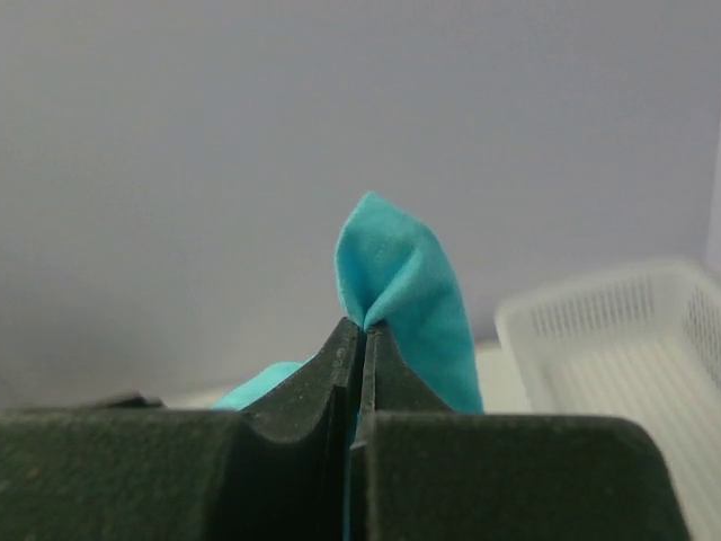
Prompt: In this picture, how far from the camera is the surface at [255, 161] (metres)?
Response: 0.609

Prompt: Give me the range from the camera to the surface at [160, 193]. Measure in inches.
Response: 25.6

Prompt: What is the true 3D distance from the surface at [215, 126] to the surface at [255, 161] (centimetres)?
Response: 6.0

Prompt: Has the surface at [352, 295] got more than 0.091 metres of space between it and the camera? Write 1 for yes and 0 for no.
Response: 1

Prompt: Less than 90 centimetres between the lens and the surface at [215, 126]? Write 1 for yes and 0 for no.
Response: 1

